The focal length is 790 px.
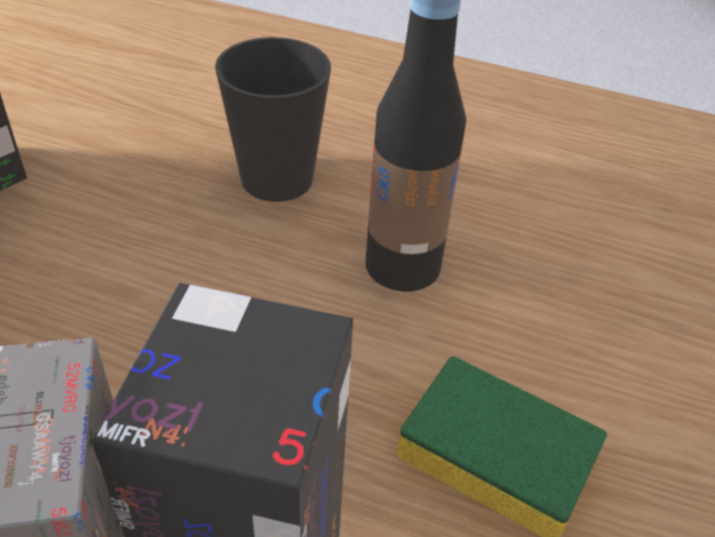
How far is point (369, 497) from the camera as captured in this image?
1.552 feet

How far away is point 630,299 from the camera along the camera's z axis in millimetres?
601

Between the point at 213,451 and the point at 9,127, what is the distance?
0.470 metres

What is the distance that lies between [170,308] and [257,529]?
89 millimetres

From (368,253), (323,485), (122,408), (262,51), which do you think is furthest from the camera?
(262,51)

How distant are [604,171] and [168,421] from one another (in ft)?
1.810

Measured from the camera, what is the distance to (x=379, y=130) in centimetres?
51.5

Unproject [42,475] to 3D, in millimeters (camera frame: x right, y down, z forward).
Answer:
(-98, 64, 244)

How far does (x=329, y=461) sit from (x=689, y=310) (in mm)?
386

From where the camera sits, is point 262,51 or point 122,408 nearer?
point 122,408

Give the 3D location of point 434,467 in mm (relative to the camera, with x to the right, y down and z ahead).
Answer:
(47, 121, 476)

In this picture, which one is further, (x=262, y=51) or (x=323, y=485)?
(x=262, y=51)

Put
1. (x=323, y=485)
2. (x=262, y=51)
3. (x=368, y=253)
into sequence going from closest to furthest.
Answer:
1. (x=323, y=485)
2. (x=368, y=253)
3. (x=262, y=51)

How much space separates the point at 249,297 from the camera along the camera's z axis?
0.310 meters

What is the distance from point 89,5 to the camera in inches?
35.00

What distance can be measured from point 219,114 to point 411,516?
0.440 metres

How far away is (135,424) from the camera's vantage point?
0.266 metres

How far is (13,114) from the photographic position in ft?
2.408

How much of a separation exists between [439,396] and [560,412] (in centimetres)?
7.5

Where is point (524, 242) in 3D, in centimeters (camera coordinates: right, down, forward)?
(13.7, -2.1, 64.1)

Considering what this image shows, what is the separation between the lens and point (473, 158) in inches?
28.32

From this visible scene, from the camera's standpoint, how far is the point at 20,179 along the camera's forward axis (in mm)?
664

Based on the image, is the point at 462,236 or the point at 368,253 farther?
the point at 462,236
